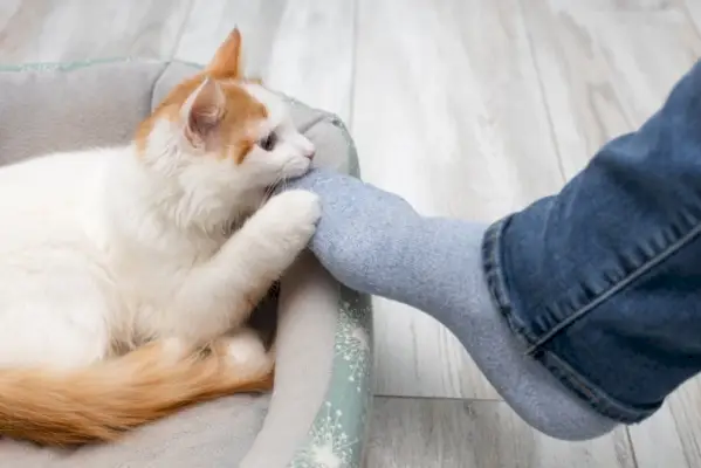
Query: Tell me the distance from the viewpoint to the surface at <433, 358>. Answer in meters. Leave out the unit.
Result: 1.027
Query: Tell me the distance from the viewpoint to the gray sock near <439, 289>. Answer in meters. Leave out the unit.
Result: 0.840
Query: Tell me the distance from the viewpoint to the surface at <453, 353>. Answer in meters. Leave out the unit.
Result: 1.029
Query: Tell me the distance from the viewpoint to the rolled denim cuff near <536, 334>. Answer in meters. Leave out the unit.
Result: 0.794
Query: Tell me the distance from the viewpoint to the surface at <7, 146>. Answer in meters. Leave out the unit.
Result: 1.090
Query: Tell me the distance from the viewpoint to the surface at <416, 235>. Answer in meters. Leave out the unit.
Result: 0.843
